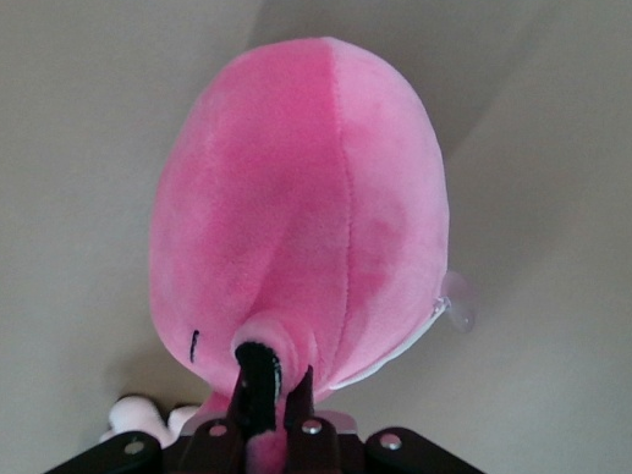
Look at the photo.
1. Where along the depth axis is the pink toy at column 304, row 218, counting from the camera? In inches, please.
Around 6.0 inches.
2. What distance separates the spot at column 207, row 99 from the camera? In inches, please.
Around 6.8 inches.
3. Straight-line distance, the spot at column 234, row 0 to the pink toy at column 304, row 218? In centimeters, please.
Around 18.1 centimeters.
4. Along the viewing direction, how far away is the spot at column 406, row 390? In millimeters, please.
Around 450 millimeters.
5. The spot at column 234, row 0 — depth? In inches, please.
Around 10.6 inches.
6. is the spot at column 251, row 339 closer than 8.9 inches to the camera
Yes.
